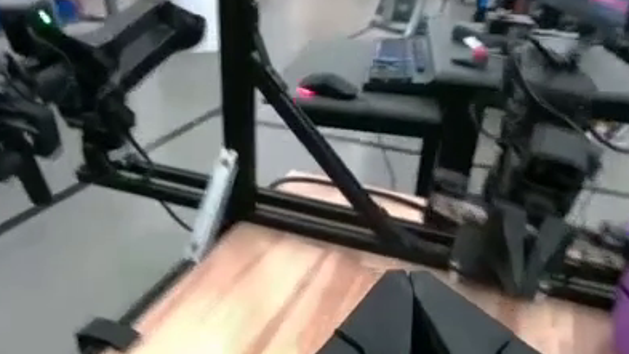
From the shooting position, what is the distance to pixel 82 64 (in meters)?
0.718

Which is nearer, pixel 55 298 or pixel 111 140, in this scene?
pixel 111 140

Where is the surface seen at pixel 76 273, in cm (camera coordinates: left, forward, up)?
(91.7, 207.7, -37.5)

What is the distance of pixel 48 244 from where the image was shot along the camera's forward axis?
224.6 cm

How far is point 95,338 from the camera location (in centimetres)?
53.6

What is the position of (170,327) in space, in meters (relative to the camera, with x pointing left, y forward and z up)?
(0.152, 0.561, -0.161)

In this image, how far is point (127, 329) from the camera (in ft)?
1.800

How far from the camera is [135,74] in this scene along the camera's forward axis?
86.1cm

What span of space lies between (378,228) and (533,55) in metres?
0.290

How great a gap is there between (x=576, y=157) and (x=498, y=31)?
3.157 ft

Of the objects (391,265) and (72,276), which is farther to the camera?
(72,276)

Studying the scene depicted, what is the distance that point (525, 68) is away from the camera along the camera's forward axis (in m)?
0.467

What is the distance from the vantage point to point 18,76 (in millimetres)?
652

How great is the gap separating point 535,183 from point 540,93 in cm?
7.9

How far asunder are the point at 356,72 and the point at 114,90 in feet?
1.945

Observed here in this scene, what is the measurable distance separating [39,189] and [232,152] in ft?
0.811

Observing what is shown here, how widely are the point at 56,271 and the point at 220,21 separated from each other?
179.6cm

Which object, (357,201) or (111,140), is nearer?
(357,201)

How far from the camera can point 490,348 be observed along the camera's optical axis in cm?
6.7

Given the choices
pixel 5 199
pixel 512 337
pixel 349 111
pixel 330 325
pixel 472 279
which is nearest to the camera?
pixel 512 337

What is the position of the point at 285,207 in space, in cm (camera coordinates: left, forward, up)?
(4.0, 76.8, -4.5)

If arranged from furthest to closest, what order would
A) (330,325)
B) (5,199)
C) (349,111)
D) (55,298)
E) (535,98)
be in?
(5,199) > (55,298) > (349,111) > (330,325) > (535,98)

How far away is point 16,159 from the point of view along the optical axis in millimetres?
645
